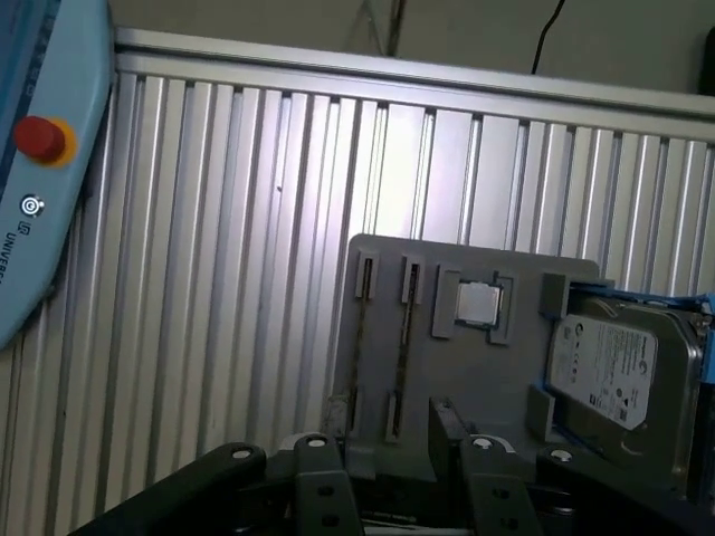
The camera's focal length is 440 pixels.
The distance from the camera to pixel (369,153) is 36.1 centimetres.
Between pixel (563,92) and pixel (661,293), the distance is 18.7 centimetres.
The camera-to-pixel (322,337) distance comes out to 36.4 centimetres.
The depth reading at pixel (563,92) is 35.8 centimetres.
